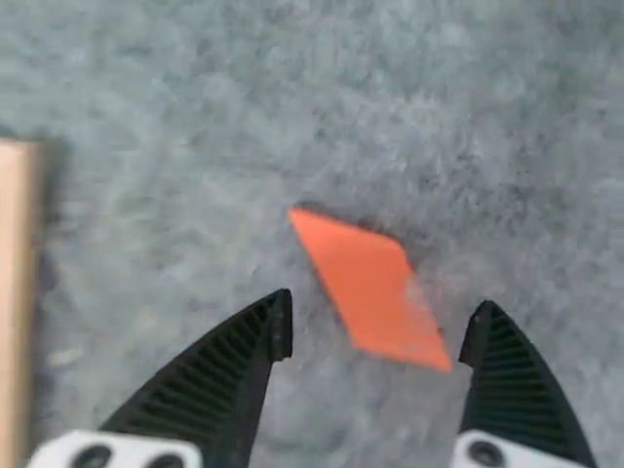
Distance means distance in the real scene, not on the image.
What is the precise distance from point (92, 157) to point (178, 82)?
0.032 metres

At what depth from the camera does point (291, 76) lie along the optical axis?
126mm

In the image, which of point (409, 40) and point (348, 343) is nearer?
point (409, 40)

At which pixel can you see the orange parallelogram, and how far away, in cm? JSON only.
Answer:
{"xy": [370, 288], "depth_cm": 13.8}

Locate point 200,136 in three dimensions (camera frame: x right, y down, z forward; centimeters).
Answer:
(-3.1, -2.7, 12.8)

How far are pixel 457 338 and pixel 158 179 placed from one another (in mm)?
116

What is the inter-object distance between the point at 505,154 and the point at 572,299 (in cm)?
6.4

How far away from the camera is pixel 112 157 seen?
126mm

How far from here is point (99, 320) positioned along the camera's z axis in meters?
0.139

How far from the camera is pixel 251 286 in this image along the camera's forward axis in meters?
0.143

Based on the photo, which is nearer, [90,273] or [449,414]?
[90,273]

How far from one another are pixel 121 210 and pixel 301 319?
0.067 metres

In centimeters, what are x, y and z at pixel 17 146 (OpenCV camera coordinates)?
(-7.8, -2.2, 12.0)

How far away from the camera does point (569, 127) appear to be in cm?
14.3

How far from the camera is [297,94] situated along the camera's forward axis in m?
0.128

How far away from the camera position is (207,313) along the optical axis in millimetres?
144

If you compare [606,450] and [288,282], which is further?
[606,450]

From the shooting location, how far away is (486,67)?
0.437ft
